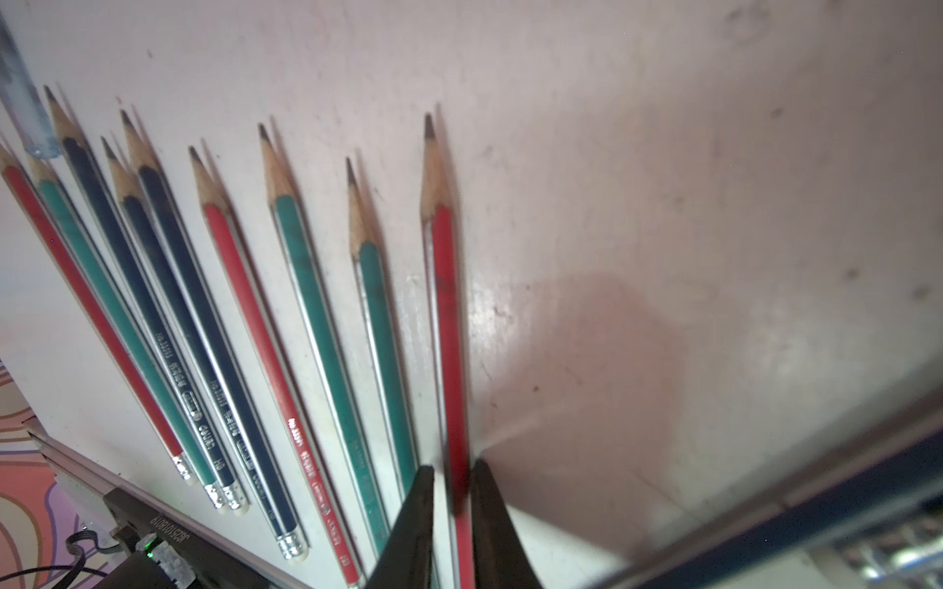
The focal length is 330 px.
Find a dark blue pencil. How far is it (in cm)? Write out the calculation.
Pixel: (257, 457)
Opposite edges: (125, 131), (293, 559)
Span in the image = √((293 - 125)² + (559 - 131)²) = 460 px
Real span ≈ 18.1 cm
Distance from the camera = focal length · real span / span in the image = 330 · 18.1 / 460 = 13.0 cm
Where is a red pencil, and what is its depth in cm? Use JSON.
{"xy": [437, 199], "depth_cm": 7.2}
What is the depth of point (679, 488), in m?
0.072
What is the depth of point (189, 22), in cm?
8.6
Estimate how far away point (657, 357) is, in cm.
6.5
